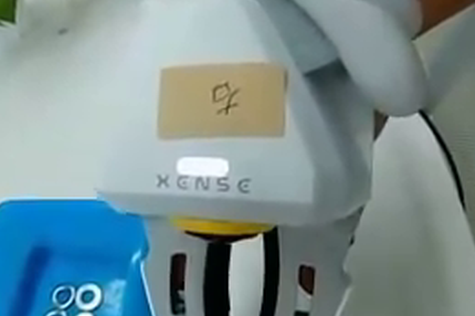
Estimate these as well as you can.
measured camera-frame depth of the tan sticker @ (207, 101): 7.3 centimetres.
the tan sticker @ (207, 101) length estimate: 2.5 centimetres.
